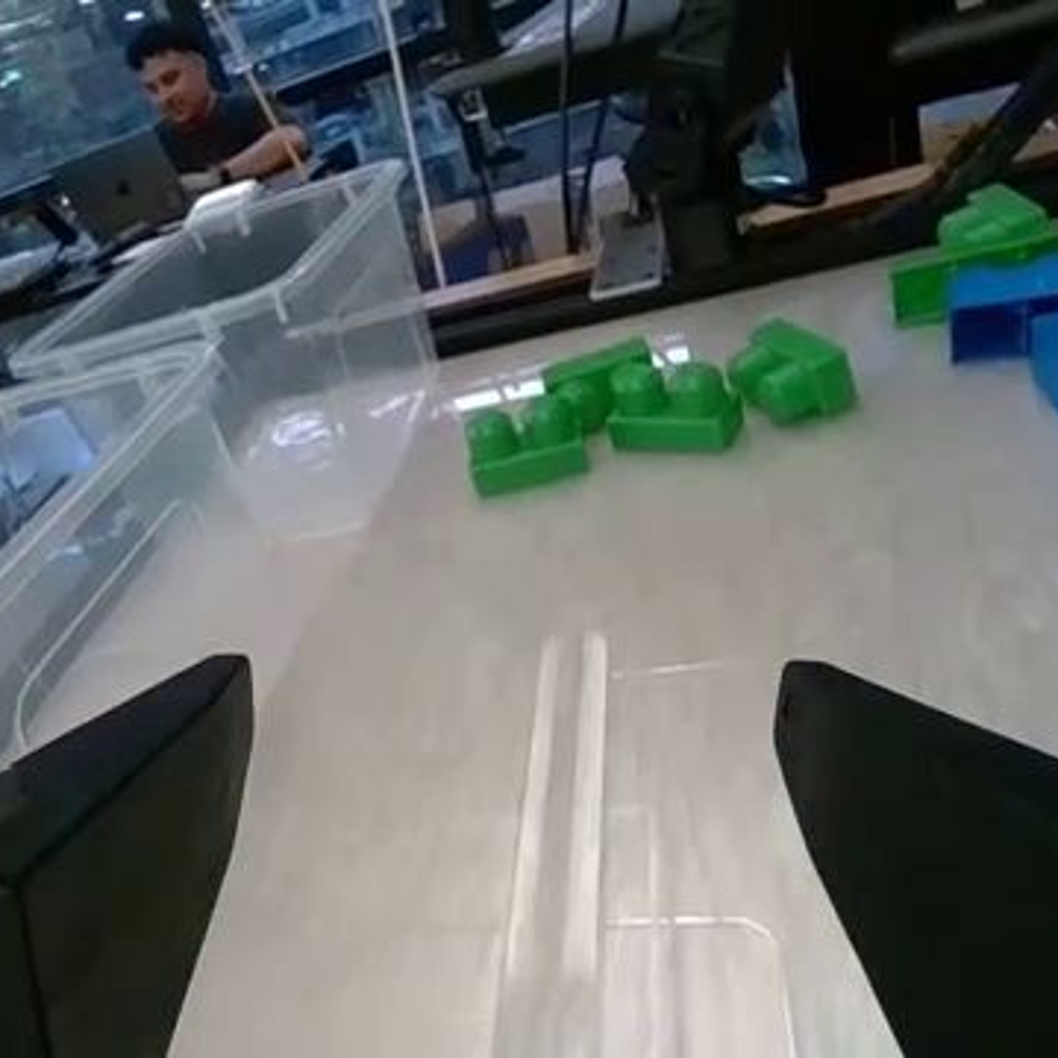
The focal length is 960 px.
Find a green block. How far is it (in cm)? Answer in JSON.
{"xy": [677, 412], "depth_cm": 48.8}
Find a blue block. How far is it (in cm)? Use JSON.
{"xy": [997, 295], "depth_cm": 44.8}
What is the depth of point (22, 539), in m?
0.292
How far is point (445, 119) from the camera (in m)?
1.063
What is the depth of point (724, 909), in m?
0.273
